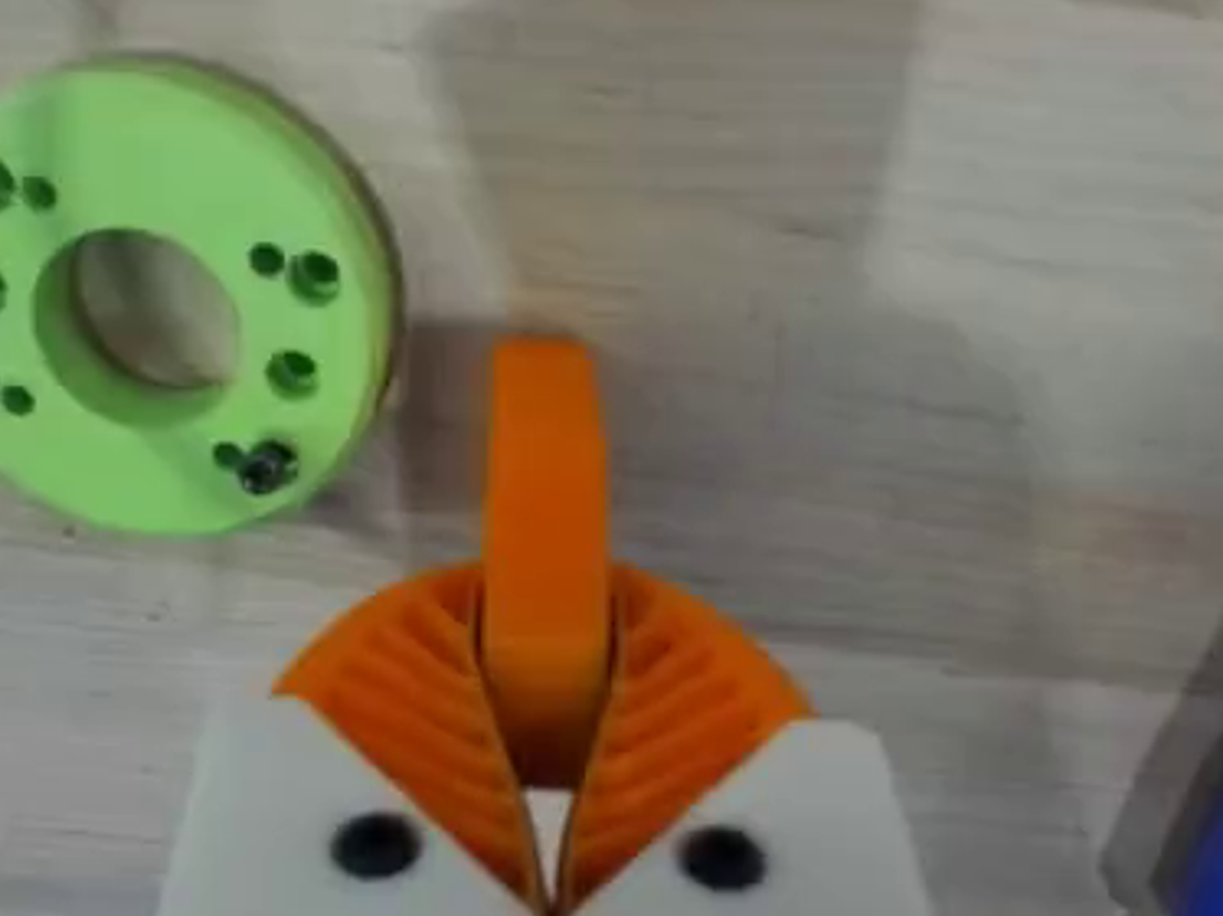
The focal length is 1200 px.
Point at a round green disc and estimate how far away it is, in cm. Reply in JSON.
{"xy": [138, 145], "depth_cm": 20.2}
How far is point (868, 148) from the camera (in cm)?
21.9
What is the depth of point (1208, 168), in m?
0.22
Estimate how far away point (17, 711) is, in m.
0.29
